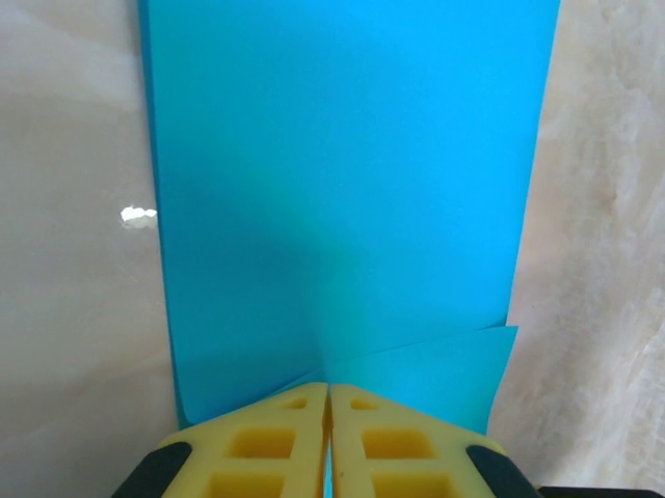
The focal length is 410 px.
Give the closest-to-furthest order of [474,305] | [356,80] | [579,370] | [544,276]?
[356,80]
[474,305]
[544,276]
[579,370]

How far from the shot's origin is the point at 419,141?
0.100m

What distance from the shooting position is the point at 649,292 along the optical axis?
221mm

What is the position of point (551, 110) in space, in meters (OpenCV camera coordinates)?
(0.075, -0.047, 0.135)

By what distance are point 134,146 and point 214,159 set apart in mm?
13

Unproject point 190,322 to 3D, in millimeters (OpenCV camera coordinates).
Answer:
(-25, 13, 75)

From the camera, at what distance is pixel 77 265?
6.3cm

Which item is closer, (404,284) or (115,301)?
(115,301)

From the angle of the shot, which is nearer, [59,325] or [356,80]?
[59,325]

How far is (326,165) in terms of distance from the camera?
8.6 cm

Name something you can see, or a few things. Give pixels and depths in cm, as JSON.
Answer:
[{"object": "sheet", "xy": [343, 187], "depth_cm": 8.9}]

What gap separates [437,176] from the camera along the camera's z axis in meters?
0.106

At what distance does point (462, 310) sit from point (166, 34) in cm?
10.2

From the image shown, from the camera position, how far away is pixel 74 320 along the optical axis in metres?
0.064

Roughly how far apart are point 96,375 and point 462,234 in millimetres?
94

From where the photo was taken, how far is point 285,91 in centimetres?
7.8

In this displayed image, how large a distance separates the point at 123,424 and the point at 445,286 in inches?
3.33

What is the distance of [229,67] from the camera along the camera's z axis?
0.071 metres
